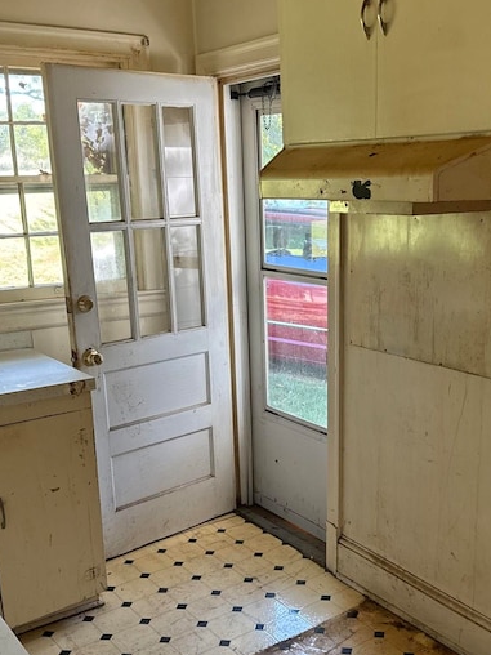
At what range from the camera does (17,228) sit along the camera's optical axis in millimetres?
3081

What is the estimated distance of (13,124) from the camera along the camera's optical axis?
304 cm

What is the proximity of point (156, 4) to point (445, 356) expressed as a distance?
2031 millimetres

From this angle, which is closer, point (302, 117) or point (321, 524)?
point (302, 117)

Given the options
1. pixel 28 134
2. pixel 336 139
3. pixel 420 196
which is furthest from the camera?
pixel 28 134

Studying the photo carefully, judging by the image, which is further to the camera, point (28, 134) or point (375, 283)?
point (28, 134)

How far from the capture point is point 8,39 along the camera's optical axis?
2.95 m

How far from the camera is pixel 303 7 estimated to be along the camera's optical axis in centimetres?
221

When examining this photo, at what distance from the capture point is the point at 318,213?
3136mm

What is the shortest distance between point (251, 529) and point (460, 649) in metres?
1.25

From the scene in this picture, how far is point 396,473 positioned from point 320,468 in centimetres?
72

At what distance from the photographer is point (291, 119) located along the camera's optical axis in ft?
7.62

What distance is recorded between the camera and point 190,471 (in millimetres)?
3441

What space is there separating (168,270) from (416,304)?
1233 mm

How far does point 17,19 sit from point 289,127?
1313mm

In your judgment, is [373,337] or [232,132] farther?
[232,132]

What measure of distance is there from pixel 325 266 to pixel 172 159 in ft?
2.64

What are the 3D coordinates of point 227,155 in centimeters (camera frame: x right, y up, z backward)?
(-8, 78, -340)

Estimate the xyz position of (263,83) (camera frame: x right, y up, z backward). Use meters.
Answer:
(0.09, 1.06, -3.28)

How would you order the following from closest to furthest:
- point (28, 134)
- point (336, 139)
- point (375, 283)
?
point (336, 139) → point (375, 283) → point (28, 134)

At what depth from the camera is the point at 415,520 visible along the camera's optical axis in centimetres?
257

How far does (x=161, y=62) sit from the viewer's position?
335 cm

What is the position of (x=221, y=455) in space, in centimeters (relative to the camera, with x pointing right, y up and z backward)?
(-12, -63, -354)
